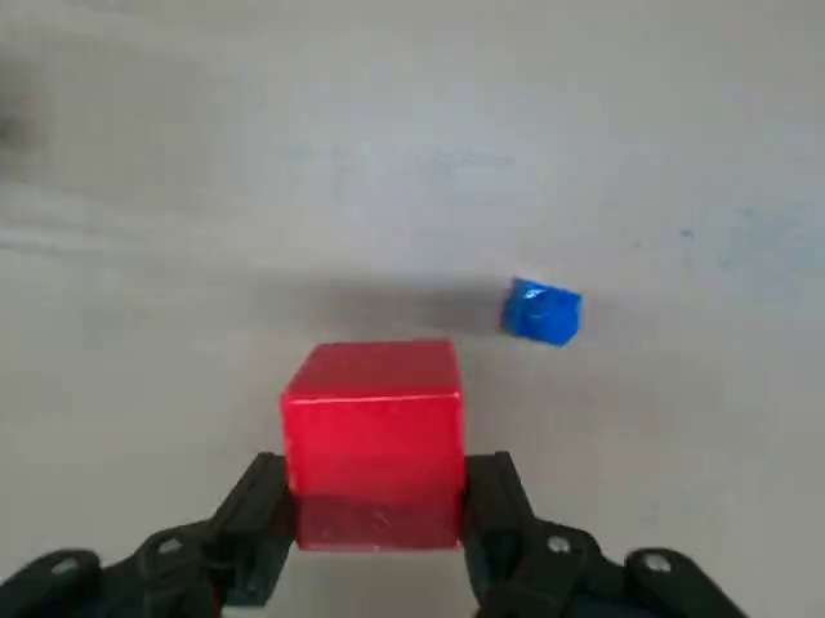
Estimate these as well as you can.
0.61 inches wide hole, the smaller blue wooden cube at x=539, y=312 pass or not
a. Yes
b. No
b
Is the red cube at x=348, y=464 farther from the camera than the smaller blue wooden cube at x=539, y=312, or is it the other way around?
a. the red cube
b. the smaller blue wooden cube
b
